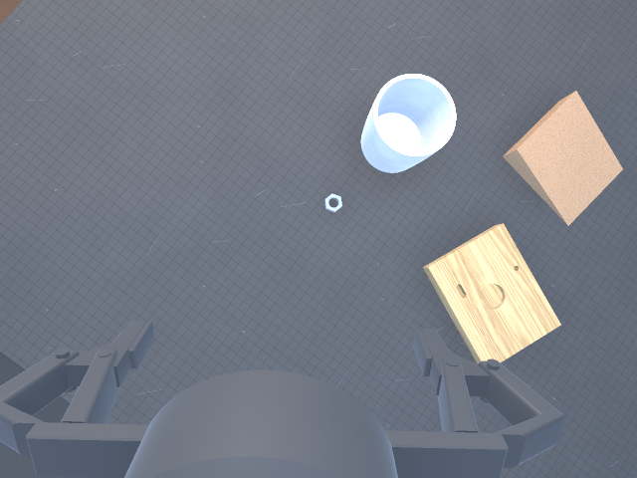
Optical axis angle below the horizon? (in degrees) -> 84
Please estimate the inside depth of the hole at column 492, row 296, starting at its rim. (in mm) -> 5
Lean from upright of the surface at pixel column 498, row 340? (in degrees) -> 90
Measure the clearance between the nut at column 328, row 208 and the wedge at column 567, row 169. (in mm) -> 180
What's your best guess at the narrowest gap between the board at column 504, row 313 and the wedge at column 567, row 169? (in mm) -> 58
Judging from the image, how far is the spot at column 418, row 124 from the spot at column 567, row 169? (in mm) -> 163
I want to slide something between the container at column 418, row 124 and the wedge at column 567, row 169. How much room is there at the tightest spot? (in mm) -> 86
